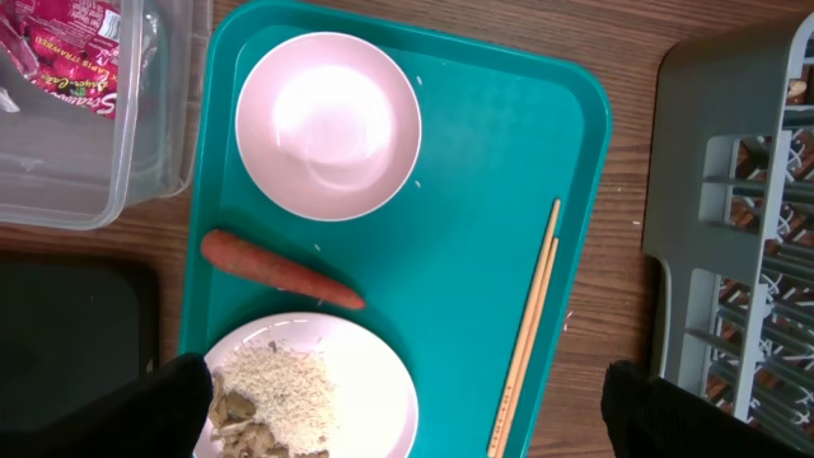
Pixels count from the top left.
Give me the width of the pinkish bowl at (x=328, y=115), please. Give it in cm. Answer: 11.9
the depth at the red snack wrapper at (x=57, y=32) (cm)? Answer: 26.5
